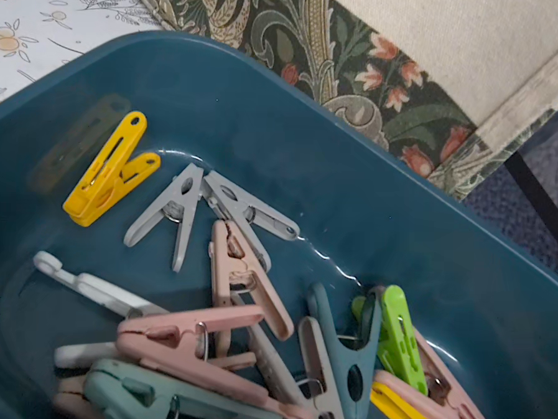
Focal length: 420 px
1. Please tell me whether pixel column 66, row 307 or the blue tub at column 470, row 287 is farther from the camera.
blue tub at column 470, row 287
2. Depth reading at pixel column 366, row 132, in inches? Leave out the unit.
8.7
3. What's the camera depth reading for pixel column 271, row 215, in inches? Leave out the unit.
8.5
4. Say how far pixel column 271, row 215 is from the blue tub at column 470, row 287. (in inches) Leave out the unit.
3.6
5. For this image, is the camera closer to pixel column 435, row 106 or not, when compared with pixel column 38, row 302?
no
